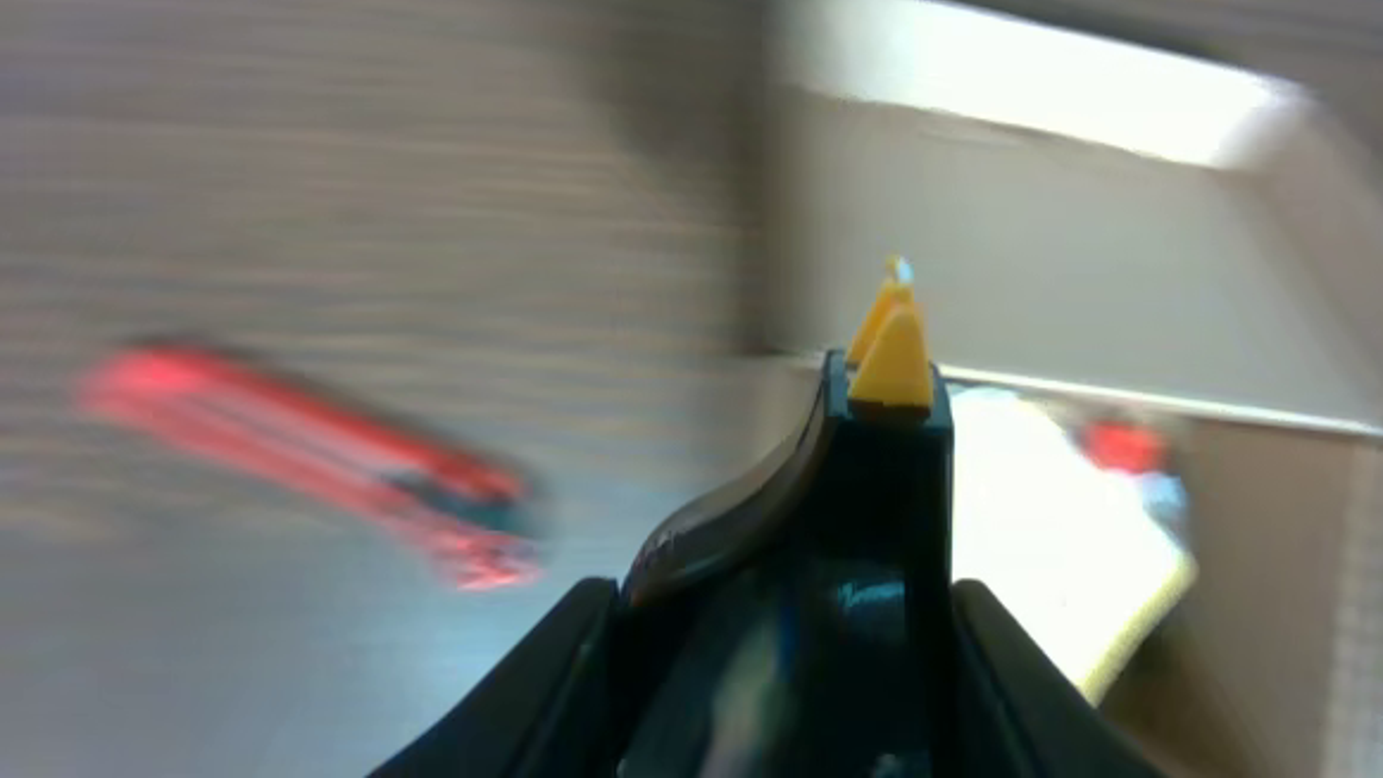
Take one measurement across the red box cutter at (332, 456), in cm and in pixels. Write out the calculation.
Real size ≈ 15.4 cm
Edge pixels: (119, 355), (531, 552)
Size in the image = √((531 − 119)² + (552 − 355)²) = 457 px
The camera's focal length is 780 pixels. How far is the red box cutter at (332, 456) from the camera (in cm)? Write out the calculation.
Distance = focal length × real size ÷ size in the image = 780 × 15.4 ÷ 457 = 26.3 cm
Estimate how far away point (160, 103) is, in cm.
26.2
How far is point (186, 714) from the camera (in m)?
0.265
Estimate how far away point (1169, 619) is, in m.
0.313
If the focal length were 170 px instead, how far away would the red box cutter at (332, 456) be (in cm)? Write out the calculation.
Distance = focal length × real size ÷ size in the image = 170 × 15.4 ÷ 457 = 5.7 cm
